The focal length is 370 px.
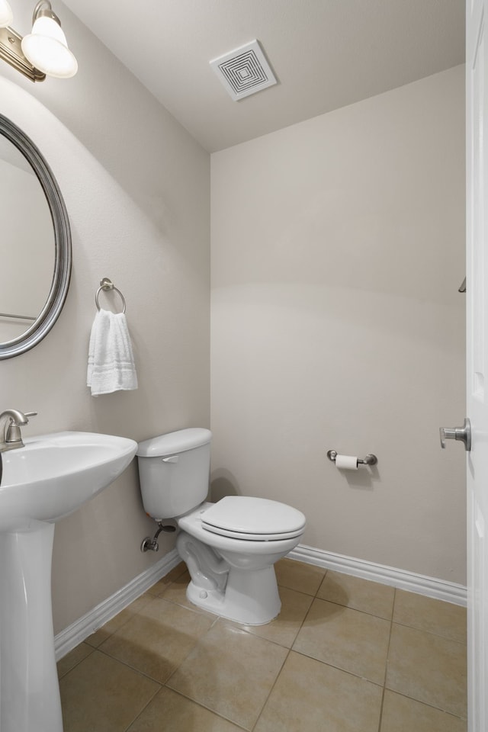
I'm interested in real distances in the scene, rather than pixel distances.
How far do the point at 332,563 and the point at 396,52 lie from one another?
7.70 feet

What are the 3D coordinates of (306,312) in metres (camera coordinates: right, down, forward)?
(0.33, -0.28, 1.94)

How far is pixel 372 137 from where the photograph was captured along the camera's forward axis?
1.77 metres

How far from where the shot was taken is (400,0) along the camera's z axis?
1.33 m

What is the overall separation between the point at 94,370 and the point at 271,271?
3.59ft

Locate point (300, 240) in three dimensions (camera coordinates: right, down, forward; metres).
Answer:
(0.30, -0.66, 1.95)

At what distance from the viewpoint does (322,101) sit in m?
1.81

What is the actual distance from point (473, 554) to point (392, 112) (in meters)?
1.87

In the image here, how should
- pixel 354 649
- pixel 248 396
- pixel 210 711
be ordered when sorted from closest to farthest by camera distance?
pixel 210 711 → pixel 354 649 → pixel 248 396

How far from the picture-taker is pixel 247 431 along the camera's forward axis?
6.90ft

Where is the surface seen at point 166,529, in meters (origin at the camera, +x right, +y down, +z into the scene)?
(-0.36, 0.77, 1.73)

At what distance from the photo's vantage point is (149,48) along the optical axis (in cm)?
152

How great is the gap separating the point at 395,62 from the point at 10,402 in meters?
2.03

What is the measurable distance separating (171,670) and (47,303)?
4.39 ft

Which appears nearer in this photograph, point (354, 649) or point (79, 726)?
point (79, 726)

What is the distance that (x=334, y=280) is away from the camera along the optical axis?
1.86 m

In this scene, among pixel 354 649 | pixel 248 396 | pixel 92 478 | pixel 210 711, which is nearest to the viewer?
pixel 92 478

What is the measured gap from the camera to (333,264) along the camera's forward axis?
187 cm

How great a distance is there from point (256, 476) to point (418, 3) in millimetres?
2154

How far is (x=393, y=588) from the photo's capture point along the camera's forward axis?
1732 millimetres

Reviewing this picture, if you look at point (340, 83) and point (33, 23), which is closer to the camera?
point (33, 23)

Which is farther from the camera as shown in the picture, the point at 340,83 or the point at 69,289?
the point at 340,83

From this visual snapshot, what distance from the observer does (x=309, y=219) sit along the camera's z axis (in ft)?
6.31
